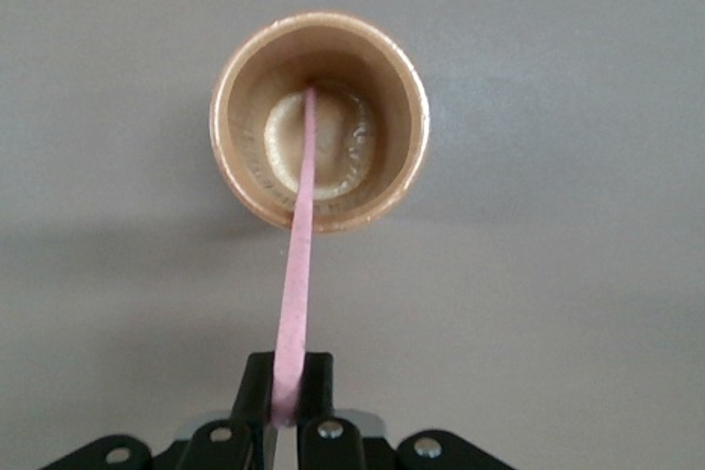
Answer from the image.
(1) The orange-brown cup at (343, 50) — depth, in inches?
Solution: 9.6 in
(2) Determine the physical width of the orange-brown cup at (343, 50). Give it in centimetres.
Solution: 8.0 cm
